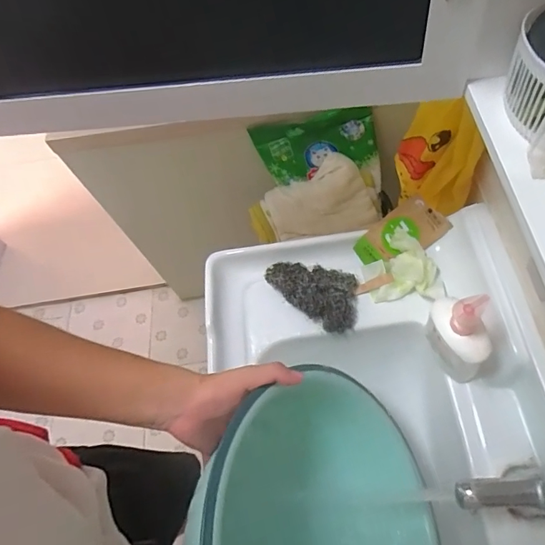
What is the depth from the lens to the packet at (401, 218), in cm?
74.2
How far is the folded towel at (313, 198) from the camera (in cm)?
99.0
